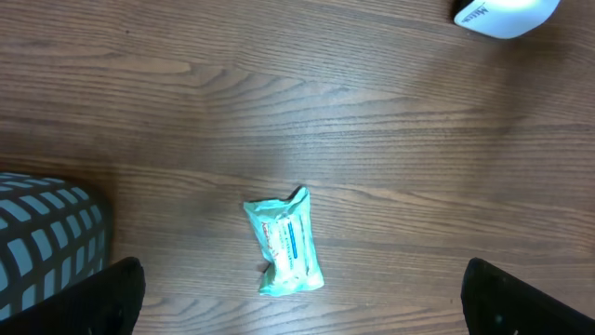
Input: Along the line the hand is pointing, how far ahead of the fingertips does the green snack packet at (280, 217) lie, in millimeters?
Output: about 218 millimeters
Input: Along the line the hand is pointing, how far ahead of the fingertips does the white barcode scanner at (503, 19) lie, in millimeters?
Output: about 311 millimeters
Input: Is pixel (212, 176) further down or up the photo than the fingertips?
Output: up
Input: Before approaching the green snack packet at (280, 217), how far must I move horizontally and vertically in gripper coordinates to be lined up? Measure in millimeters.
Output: left: 22 millimeters, down: 132 millimeters
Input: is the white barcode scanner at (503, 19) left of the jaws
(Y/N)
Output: N
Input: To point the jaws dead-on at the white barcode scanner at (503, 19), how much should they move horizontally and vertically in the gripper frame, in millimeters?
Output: right: 233 millimeters, up: 75 millimeters
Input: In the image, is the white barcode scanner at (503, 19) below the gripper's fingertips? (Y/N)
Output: N
